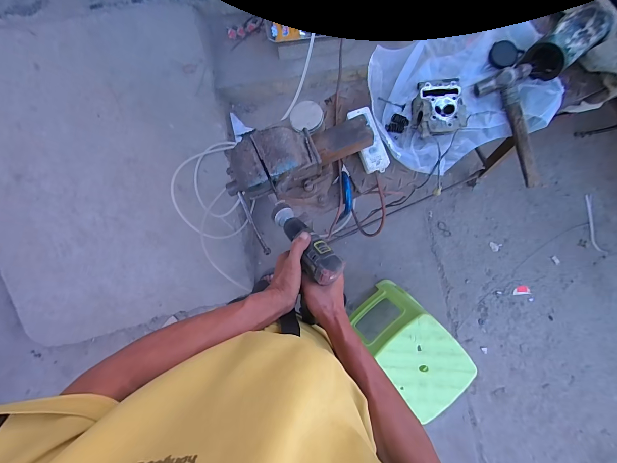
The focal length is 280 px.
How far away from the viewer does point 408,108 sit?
71.7 centimetres

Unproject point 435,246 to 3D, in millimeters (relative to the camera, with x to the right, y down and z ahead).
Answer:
(605, 71, 1345)

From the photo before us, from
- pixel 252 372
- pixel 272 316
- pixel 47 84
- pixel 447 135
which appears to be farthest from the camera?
pixel 47 84

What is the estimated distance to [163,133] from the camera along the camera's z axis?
116.2 centimetres

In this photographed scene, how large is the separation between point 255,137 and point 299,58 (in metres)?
0.767

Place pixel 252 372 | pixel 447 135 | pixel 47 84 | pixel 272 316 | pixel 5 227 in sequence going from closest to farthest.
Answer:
pixel 252 372, pixel 272 316, pixel 447 135, pixel 47 84, pixel 5 227

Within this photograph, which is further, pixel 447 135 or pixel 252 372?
pixel 447 135

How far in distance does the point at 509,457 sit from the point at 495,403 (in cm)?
27.1

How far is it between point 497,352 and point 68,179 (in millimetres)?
2049

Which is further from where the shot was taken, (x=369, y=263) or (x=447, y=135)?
(x=369, y=263)

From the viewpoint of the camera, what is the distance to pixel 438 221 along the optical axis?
1.328m

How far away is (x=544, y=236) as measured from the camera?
127.6 cm

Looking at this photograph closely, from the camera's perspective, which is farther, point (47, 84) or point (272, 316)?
point (47, 84)

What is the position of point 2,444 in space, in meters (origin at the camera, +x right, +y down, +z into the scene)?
(-0.232, 0.161, 0.215)

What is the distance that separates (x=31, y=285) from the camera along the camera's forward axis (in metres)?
1.238

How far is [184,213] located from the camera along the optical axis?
3.989 feet

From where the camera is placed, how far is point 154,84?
110.6 cm

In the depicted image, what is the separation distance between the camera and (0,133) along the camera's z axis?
3.588 ft

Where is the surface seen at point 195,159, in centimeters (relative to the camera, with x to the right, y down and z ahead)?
(-47.4, -30.1, 118.0)

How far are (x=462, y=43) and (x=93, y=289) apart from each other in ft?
5.324

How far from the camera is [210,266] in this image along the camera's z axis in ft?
4.251

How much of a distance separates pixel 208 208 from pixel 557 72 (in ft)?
3.821

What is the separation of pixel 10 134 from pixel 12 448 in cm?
140.4
